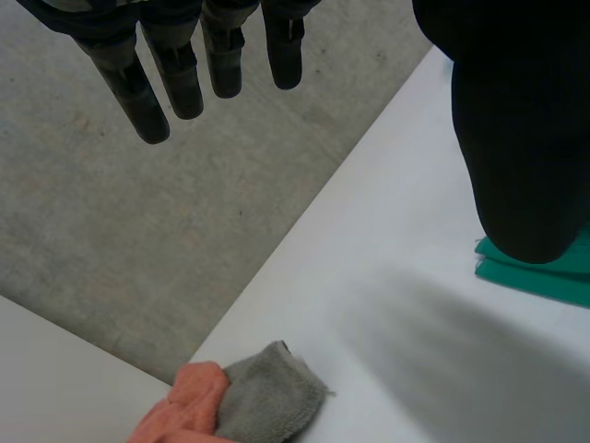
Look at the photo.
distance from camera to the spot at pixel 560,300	8.8 in
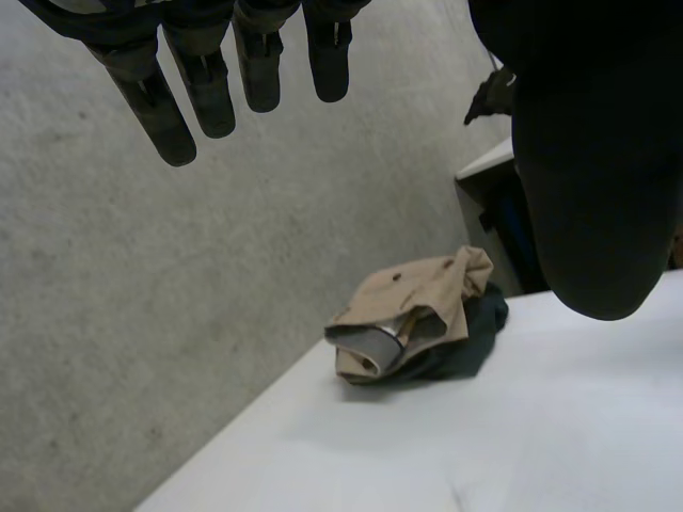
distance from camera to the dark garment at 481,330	22.8 in
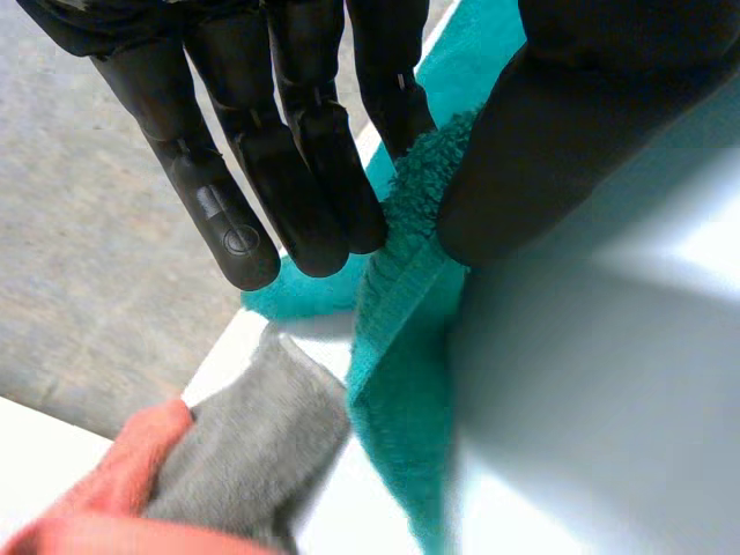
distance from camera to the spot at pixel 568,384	5.5 in
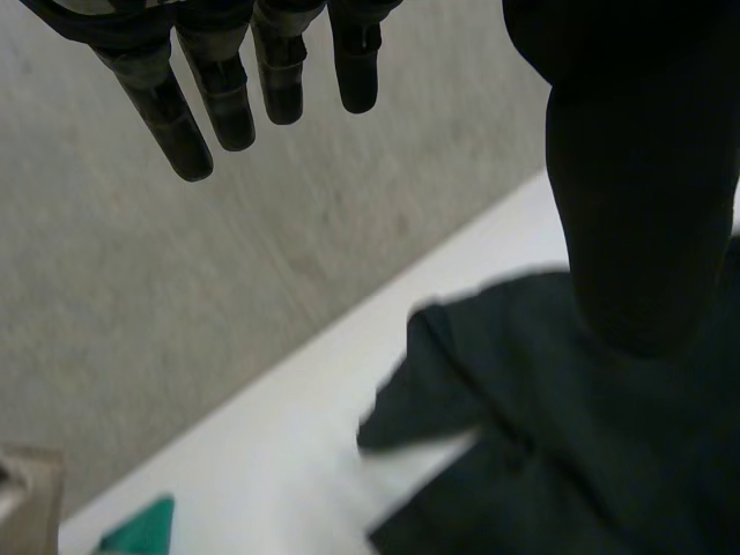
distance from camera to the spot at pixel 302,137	27.0 in
